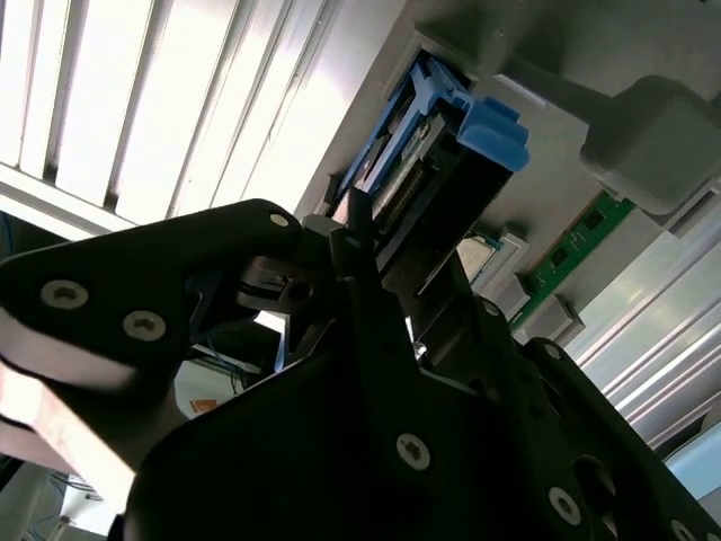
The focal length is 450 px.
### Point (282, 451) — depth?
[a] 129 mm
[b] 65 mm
[b]

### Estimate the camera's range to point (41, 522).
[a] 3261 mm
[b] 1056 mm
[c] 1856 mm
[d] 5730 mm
[c]

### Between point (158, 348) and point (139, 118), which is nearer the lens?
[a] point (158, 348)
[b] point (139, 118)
[a]

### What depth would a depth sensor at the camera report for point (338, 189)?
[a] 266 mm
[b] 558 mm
[a]

